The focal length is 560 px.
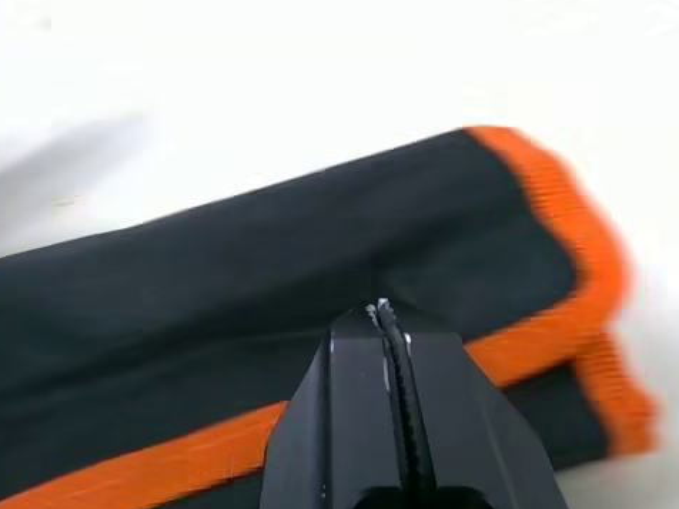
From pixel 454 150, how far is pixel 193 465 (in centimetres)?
8.4

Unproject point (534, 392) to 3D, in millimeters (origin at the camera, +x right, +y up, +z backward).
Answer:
(32, -23, -93)

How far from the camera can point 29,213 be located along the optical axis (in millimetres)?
139

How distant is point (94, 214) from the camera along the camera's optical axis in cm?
13.5

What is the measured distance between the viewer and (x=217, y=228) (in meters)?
0.12

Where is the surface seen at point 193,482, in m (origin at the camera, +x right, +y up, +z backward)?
(-0.024, -0.037, -0.088)

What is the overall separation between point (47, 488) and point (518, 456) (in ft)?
0.25

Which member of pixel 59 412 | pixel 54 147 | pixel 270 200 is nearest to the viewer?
pixel 59 412

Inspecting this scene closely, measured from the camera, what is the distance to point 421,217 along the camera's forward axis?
0.378 feet

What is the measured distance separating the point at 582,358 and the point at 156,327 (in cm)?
7.6

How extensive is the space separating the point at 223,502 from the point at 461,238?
0.07 m

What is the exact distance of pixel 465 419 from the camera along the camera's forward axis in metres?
0.06

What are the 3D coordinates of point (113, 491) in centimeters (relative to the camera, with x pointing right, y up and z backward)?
(-3.7, -3.9, -8.9)

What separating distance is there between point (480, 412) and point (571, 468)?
34 mm

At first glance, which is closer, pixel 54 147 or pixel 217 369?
pixel 217 369

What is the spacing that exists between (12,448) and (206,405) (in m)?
0.04

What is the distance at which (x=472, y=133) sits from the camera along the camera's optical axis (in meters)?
0.13

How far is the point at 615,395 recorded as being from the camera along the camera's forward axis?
0.09 meters

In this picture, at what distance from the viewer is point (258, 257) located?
0.11 m

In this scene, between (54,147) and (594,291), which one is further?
(54,147)

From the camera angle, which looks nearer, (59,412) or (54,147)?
(59,412)

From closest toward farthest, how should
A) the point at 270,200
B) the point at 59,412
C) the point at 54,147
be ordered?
the point at 59,412 < the point at 270,200 < the point at 54,147

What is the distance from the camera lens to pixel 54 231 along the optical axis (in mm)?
133
